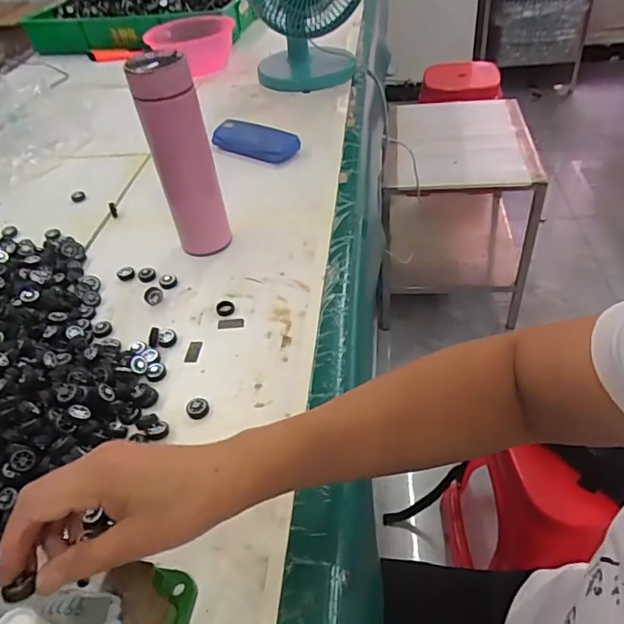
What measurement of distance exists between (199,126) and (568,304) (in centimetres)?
145.2

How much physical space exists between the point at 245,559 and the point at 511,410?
0.709 feet

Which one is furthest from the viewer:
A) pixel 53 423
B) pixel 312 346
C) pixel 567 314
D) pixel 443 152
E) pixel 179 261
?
pixel 567 314

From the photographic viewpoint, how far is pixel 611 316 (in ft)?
0.988

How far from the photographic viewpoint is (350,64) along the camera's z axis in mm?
1061

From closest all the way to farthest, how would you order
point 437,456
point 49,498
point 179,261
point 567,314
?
1. point 49,498
2. point 437,456
3. point 179,261
4. point 567,314

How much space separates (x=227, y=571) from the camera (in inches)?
14.70

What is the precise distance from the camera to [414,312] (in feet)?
5.354

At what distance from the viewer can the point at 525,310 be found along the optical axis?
1.674m

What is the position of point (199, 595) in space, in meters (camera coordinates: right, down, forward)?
(-0.078, 0.197, 0.362)

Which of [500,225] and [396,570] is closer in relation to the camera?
[396,570]

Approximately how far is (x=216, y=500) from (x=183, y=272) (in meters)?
0.365

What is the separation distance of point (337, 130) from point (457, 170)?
461mm

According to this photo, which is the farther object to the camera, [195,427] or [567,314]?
[567,314]

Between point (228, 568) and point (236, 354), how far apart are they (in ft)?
0.686

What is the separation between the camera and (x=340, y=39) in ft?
4.564

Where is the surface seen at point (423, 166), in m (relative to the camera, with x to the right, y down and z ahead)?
(0.280, -0.361, 1.318)

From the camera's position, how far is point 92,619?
1.059 ft

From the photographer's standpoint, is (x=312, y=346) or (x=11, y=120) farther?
(x=11, y=120)

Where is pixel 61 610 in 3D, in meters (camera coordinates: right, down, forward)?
(-0.155, 0.185, 0.325)

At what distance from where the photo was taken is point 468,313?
64.80 inches

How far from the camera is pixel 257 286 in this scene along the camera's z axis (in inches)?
23.52

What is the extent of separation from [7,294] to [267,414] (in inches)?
12.31
